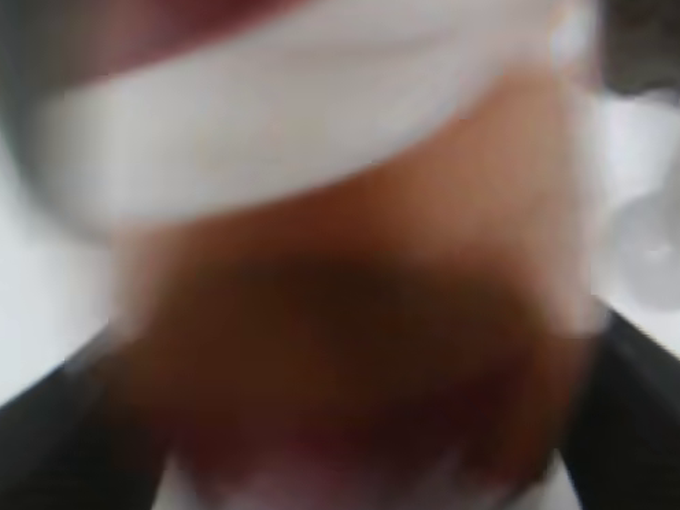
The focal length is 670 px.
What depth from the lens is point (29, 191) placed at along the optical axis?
0.204 m

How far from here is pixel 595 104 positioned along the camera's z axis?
218 mm

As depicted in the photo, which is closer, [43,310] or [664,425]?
[664,425]

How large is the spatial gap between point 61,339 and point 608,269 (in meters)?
0.138

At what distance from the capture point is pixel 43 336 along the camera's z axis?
170 mm

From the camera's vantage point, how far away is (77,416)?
8.2 centimetres

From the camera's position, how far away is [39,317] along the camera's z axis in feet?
0.571

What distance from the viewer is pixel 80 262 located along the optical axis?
0.186 meters

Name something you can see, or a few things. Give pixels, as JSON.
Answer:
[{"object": "coffee bottle", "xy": [344, 313]}]

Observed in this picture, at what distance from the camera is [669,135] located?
0.674 feet

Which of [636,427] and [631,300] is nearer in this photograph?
[636,427]

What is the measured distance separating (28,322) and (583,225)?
146 mm

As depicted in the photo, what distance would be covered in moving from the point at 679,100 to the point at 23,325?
0.203 metres

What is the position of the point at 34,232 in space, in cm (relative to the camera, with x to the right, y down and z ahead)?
(-8.5, -0.7, 19.4)

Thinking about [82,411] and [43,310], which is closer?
[82,411]

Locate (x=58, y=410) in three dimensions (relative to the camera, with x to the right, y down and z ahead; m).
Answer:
(-0.033, 0.018, 0.084)

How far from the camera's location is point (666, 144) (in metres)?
0.203
